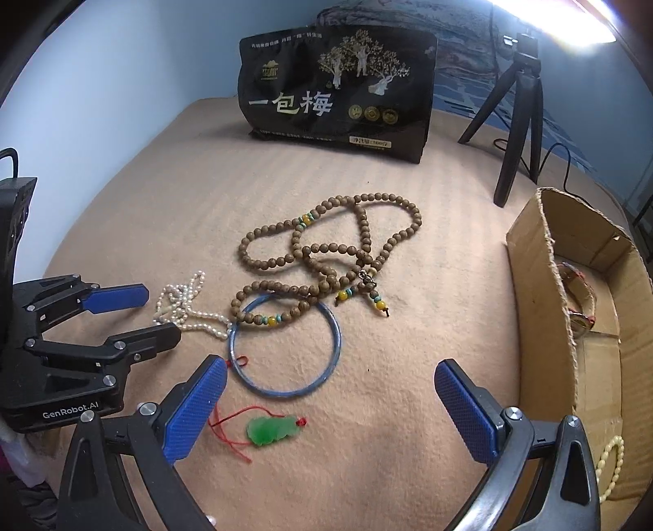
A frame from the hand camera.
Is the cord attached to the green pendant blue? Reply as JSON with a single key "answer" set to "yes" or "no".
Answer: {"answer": "no"}
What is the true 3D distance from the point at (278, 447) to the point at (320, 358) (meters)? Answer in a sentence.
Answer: I'd say 0.060m.
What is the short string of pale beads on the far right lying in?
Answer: An open cardboard box
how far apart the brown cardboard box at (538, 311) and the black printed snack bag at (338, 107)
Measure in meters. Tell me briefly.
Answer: Roughly 0.267m in a straight line.
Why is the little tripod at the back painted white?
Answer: It isn't white; it's black.
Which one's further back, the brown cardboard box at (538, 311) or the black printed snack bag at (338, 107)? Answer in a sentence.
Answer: The black printed snack bag sits farther back.
